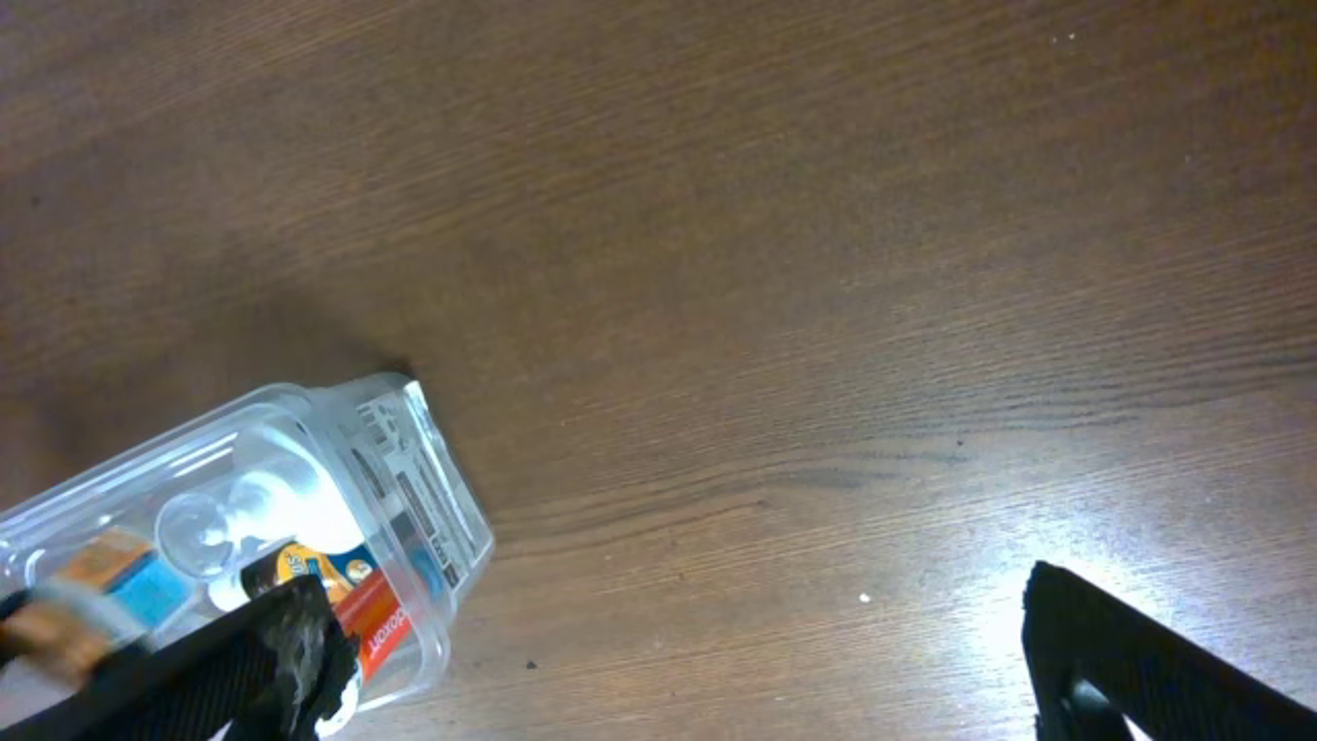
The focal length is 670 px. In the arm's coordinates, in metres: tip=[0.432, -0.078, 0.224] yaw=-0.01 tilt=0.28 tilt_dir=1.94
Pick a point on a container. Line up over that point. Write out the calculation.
Container: at (309, 466)
Where the gripper would land: (707, 363)
Error right in the image: about -0.143 m
Error up in the image: about -0.026 m
Image right, in the arm's axes = (cos(yaw), sin(yaw)) = (cos(-0.01), sin(-0.01)) = (1.000, -0.010)
Image up, in the arm's axes = (-sin(yaw), cos(yaw)) = (0.010, 1.000)
Move = error right * image right + error up * image up = -0.143 * (1.000, -0.010) + (-0.026) * (0.010, 1.000) = (-0.143, -0.025) m
Goal = tip + move = (0.432, -0.078) + (-0.143, -0.025) = (0.289, -0.103) m
Length of the move = sqrt((-0.143)^2 + (-0.025)^2) = 0.145 m
Lined up to begin with (within 0.02 m)? 0.145 >= 0.02, so no
